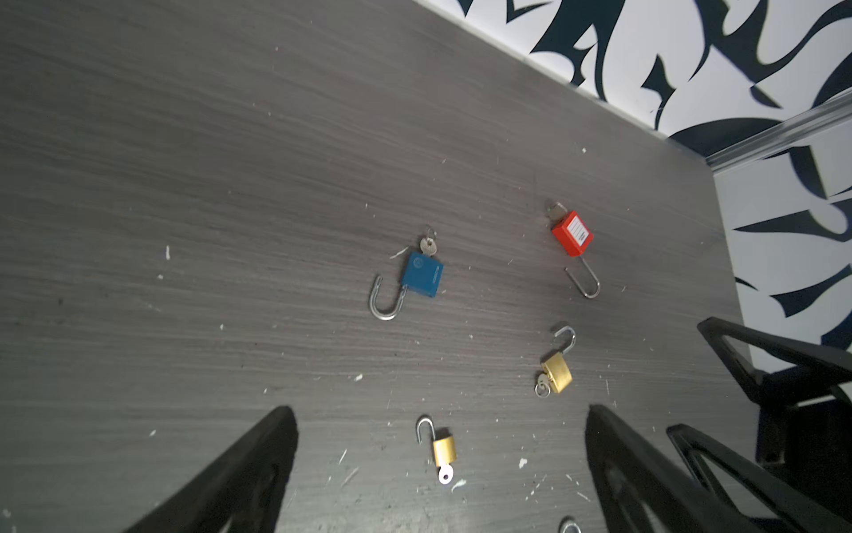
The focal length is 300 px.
With the camera turning leftward, would whatever is at the centre of the current view leave the shot later or earlier than the red padlock at (573, 233)?
later

When laying out callouts, which side of the red padlock at (573, 233), left or right, is farther from the gripper?
right

If the image is covered over from the bottom upward, is the red padlock at (573, 233) hidden before the small brass padlock at (444, 450)?
no

